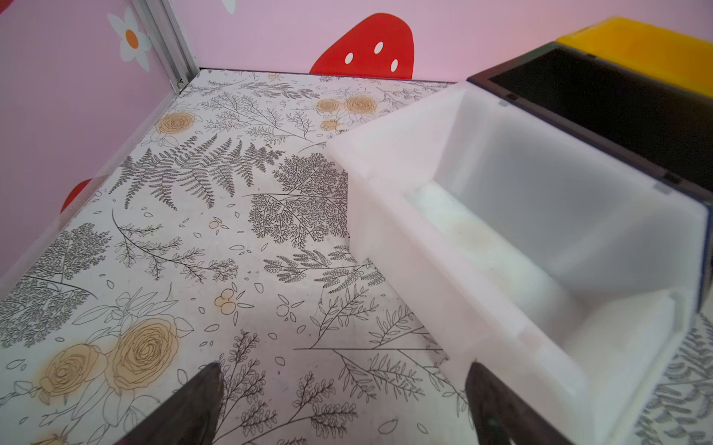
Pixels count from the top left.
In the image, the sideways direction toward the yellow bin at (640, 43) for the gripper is right.
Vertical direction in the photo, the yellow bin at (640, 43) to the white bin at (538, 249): down.
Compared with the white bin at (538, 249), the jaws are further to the left in the image.
